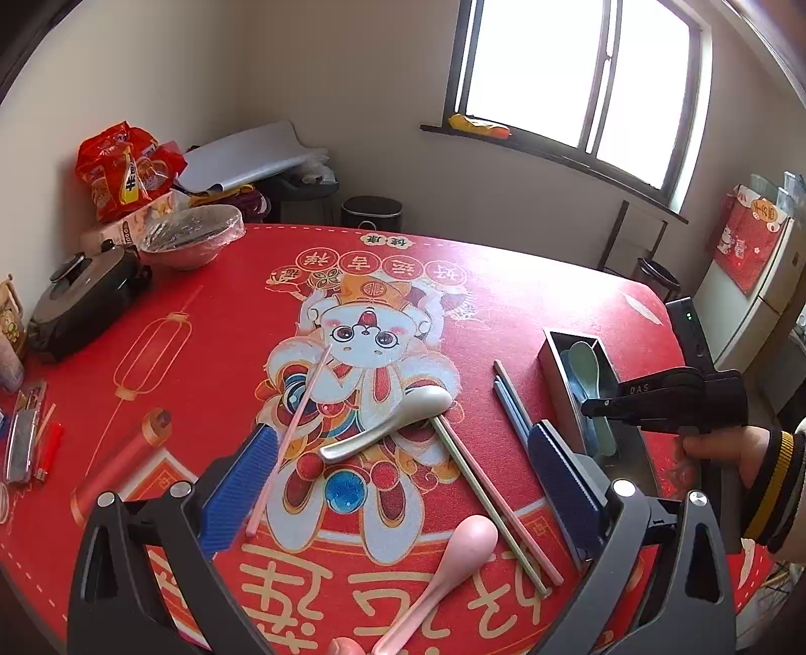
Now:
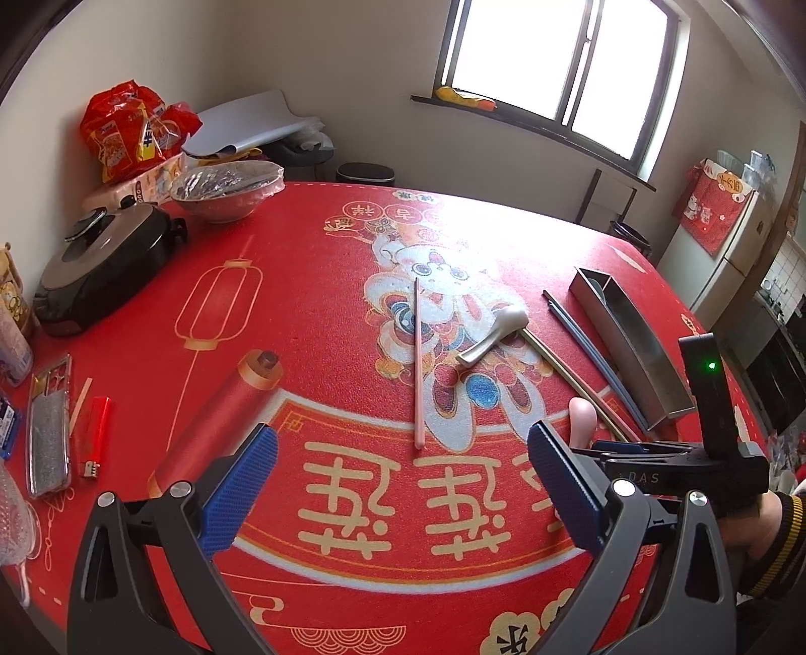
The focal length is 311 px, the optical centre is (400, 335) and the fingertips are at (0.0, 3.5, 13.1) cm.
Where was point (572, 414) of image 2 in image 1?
[454, 539]
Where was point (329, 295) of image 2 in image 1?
[236, 359]
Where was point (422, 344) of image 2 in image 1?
[297, 426]
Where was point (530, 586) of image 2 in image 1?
out of view
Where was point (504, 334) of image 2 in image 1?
[404, 424]
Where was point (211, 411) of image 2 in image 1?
[117, 454]
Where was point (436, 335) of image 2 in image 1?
[319, 418]
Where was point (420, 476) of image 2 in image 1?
[243, 561]
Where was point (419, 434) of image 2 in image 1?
[253, 522]
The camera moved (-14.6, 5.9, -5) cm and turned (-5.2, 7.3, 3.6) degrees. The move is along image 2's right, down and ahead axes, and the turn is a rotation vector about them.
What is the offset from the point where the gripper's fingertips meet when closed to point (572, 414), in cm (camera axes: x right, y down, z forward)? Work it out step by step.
Match in image 1: (454, 539)
Lens distortion: too large to triangulate
Estimated depth: about 26.2 cm
Right of the camera: about 16.7 cm
Down from the camera: about 7.7 cm
Offset = (right, down, depth) - fingertips = (16.7, 7.7, 26.2) - (0.0, 3.5, 13.1) = (16.7, 4.2, 13.1) cm
Between the fingers? no
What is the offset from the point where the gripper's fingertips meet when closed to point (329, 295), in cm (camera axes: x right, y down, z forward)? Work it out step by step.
Match in image 1: (236, 359)
Lens distortion: too large to triangulate
Estimated depth: about 34.3 cm
Right of the camera: about -8.0 cm
Down from the camera: about -4.5 cm
Offset = (right, down, depth) - fingertips = (-8.0, -4.5, 34.3) - (0.0, 3.5, 13.1) = (-8.0, -8.0, 21.2) cm
Between the fingers? no
